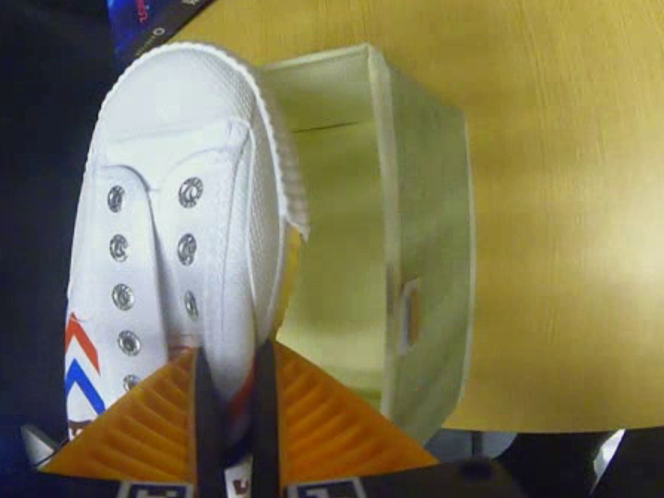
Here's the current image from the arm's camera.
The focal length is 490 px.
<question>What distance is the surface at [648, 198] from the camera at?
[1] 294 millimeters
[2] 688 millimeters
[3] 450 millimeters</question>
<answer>1</answer>
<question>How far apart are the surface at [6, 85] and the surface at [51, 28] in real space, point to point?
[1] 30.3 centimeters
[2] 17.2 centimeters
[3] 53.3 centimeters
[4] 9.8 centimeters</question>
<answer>2</answer>
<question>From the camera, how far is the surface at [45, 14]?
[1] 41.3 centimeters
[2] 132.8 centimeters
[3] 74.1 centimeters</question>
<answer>3</answer>
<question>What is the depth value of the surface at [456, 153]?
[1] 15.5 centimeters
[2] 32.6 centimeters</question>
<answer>2</answer>
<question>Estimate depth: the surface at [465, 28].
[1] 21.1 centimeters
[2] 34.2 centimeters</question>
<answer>2</answer>
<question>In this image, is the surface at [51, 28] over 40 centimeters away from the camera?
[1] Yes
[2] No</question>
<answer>1</answer>
